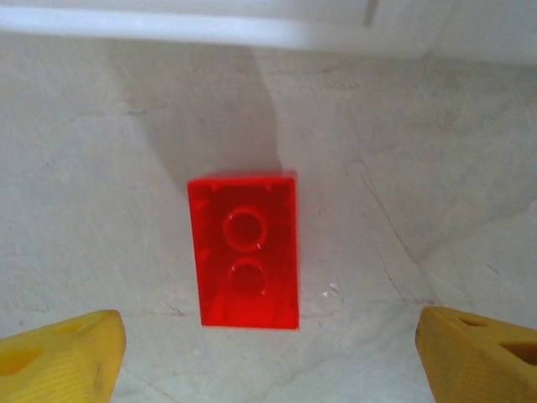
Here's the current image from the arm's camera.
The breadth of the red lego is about 31 millimeters.
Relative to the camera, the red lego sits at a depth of 99 millimeters.
